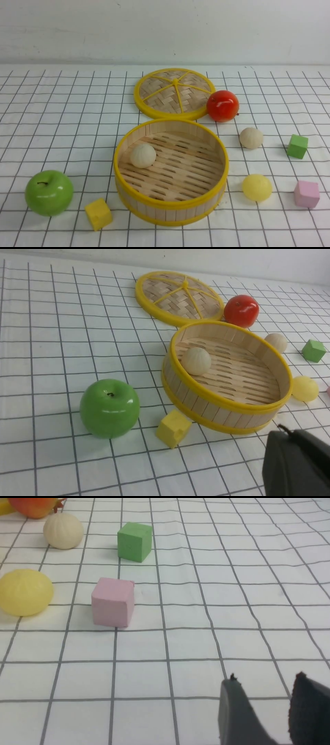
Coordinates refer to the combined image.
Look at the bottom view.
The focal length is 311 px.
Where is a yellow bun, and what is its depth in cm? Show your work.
Pixel: (23, 592)
Edges: (24, 568), (24, 616)
Size in the image = 616 − 568 = 48 px
Real size ≈ 4.7 cm
Distance = focal length × real size ÷ size in the image = 311 × 4.7 ÷ 48 = 30.5 cm
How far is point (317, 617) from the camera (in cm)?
32.2
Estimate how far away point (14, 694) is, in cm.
24.9
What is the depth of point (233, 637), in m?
0.298
